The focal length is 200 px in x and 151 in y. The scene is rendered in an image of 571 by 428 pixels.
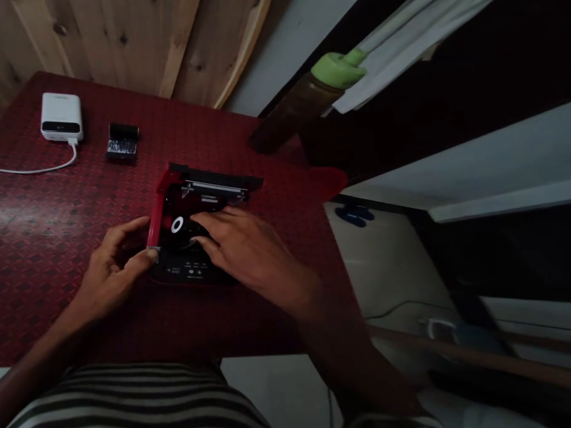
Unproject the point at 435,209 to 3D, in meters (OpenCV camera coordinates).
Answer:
(1.113, -0.049, 2.583)

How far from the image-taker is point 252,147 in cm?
53.7

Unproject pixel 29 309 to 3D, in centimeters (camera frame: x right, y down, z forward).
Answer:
(-29.3, 16.6, 13.6)

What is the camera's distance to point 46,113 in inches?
8.18

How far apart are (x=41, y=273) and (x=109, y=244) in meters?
0.137

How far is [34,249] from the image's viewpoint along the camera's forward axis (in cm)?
15.7

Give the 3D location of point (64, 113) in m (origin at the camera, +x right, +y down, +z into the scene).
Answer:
(-0.369, -0.255, 0.228)

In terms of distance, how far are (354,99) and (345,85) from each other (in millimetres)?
430

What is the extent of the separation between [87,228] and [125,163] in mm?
185

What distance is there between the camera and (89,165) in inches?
9.91

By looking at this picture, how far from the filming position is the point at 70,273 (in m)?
0.181

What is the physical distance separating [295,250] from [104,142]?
0.485 meters

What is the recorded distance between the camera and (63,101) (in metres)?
0.233

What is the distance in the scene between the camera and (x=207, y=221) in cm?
21.0

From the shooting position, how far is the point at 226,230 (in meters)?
0.196

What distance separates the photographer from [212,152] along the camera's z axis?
0.455 meters

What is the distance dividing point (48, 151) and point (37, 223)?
0.186m
